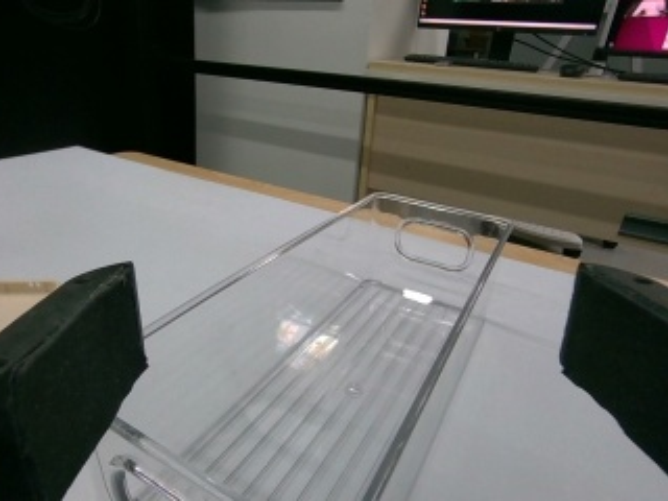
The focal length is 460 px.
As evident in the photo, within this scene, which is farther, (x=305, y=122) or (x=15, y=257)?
(x=305, y=122)

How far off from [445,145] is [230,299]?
1.350 m

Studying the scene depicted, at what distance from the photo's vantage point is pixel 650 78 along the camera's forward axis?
130.1 cm

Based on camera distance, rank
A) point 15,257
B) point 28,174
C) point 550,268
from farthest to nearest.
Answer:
point 28,174 → point 550,268 → point 15,257

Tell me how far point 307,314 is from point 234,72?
124.2cm

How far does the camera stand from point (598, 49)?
4.960ft

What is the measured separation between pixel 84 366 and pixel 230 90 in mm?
1800

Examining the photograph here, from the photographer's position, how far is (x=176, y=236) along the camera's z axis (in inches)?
16.17

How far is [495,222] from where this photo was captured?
0.287 meters

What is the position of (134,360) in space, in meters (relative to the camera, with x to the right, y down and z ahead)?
(-0.040, 0.022, 0.089)

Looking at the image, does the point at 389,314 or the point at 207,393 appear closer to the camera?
the point at 207,393

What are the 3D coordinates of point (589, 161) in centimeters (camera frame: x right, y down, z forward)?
(70.0, -24.4, 127.5)

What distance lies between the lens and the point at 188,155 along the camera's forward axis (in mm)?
1597

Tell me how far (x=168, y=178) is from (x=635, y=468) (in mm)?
539

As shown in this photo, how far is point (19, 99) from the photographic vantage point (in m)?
1.299

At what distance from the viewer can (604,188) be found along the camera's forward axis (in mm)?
1284

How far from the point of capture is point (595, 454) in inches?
8.73

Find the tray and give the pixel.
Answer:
[483, 274]
